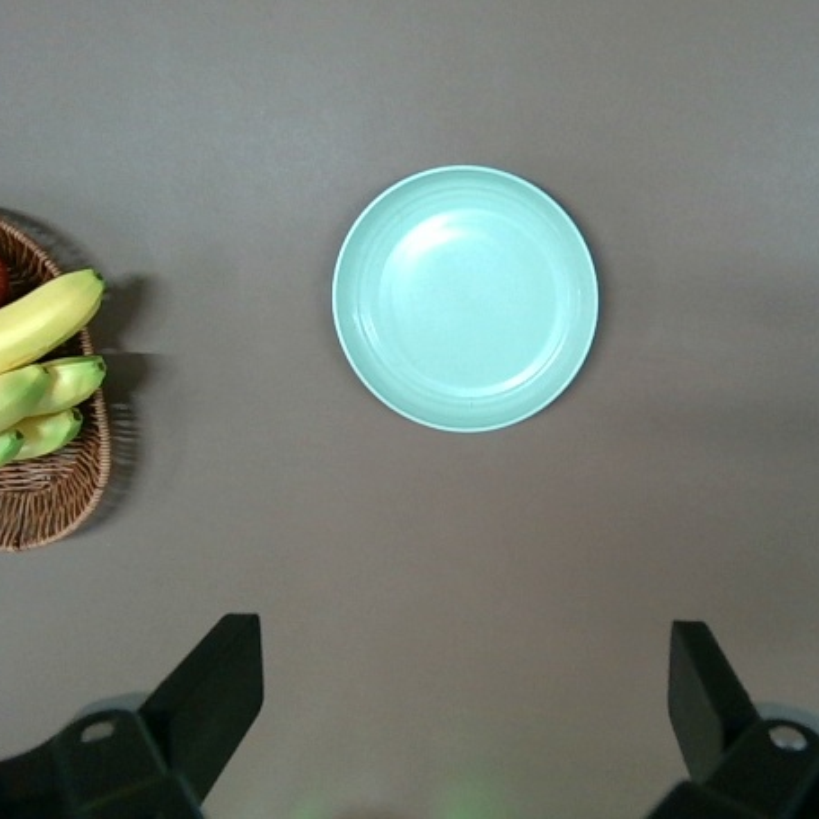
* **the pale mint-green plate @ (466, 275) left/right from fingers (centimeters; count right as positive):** -2.4
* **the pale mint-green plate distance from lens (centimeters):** 53.5
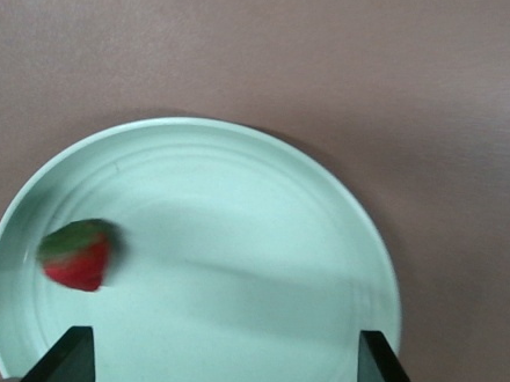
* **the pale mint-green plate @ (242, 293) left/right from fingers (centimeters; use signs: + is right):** 0.4
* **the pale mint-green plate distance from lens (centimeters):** 23.2
